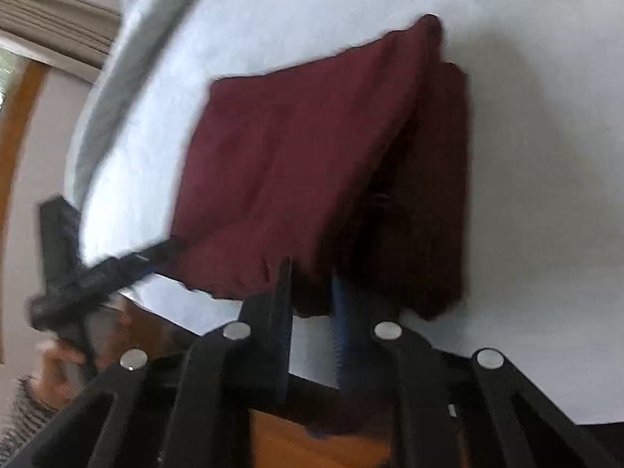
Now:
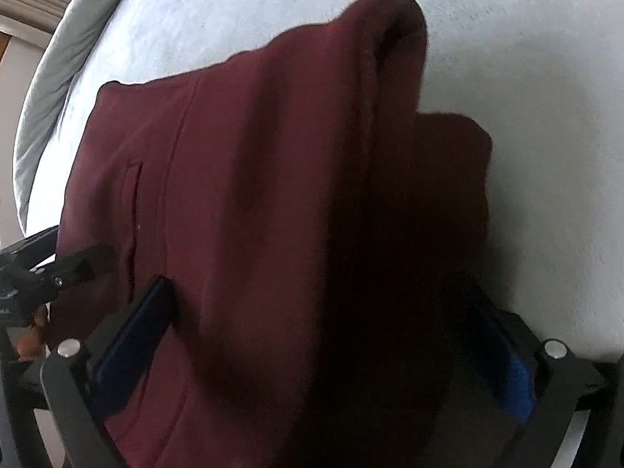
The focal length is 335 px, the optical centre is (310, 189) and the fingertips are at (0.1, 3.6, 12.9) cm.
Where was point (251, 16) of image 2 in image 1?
[327, 35]
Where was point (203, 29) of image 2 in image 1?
[283, 48]
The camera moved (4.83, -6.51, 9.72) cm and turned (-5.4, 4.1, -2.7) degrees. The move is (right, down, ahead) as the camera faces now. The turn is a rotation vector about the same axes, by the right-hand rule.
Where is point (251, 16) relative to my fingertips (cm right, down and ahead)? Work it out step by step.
Match in image 1: (327, 35)
Lens distortion: too large to triangulate
Depth ~ 22.7 cm
Right of the camera ~ -4.5 cm
Down from the camera ~ -13.2 cm
Offset = (right, down, depth) - fingertips = (-4.5, -13.2, 22.7) - (0.1, 3.6, 12.9) = (-4.6, -16.8, 9.8) cm
Would closing now pinch that exact spot? no
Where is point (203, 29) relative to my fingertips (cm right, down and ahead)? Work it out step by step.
Match in image 1: (283, 48)
Lens distortion: too large to triangulate
Depth ~ 27.4 cm
Right of the camera ~ -10.0 cm
Down from the camera ~ -14.9 cm
Offset = (right, down, depth) - fingertips = (-10.0, -14.9, 27.4) - (0.1, 3.6, 12.9) = (-10.1, -18.5, 14.5) cm
Would closing now pinch that exact spot? no
